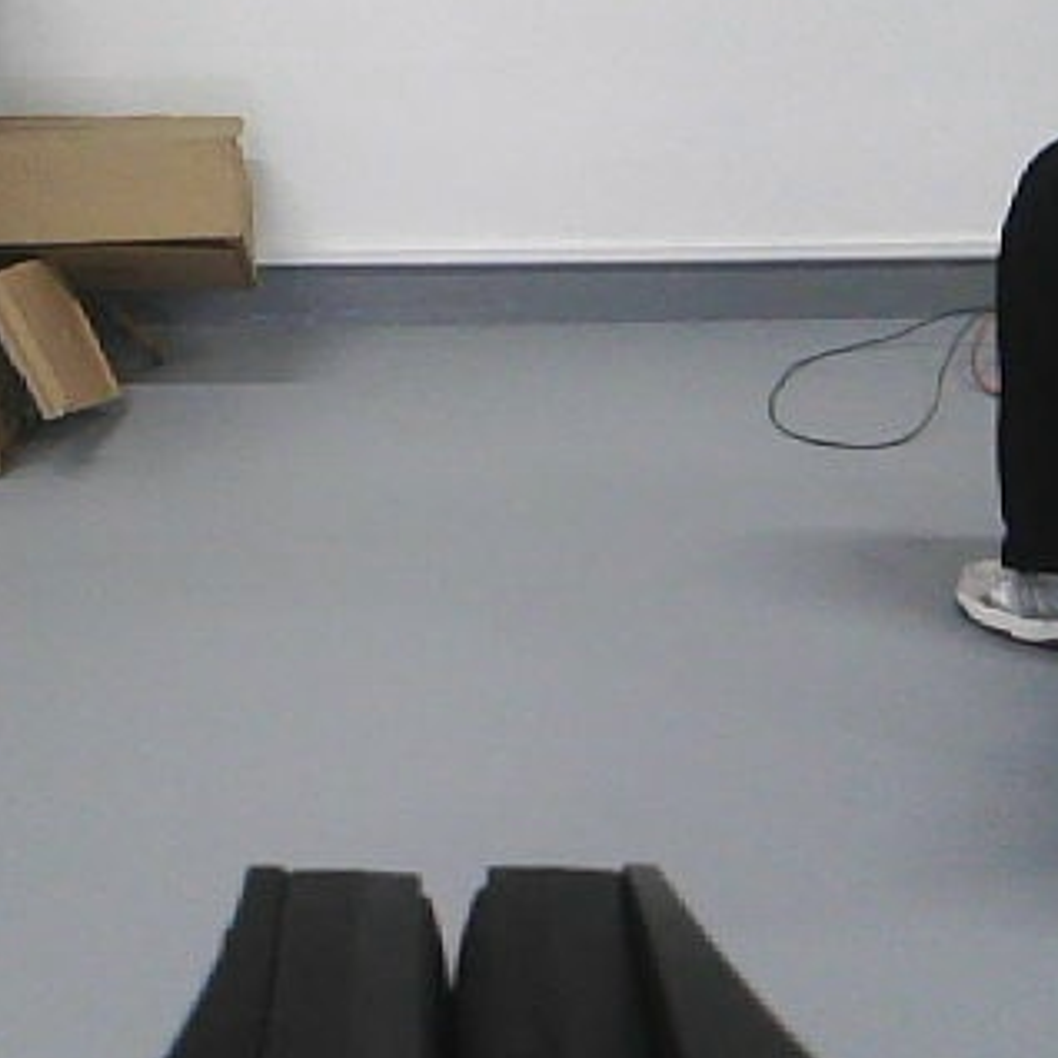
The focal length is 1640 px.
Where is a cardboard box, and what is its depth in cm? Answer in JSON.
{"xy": [138, 204], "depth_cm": 232.5}
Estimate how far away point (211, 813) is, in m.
1.594
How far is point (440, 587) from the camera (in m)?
1.974
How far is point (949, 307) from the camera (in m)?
2.710
